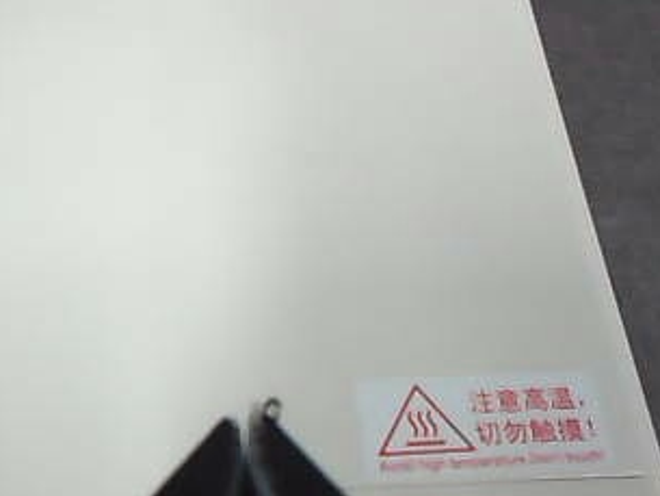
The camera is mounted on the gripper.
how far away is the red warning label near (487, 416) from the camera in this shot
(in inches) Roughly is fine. It's about 9 inches away.
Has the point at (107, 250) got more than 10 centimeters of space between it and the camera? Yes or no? yes
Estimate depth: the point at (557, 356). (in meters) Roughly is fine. Looks like 0.23 meters.
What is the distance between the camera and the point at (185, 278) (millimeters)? That's 234 millimeters.
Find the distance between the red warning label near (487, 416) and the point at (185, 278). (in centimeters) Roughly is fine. ~8 centimeters
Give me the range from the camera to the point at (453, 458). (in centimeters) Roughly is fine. It's 22 centimeters away.
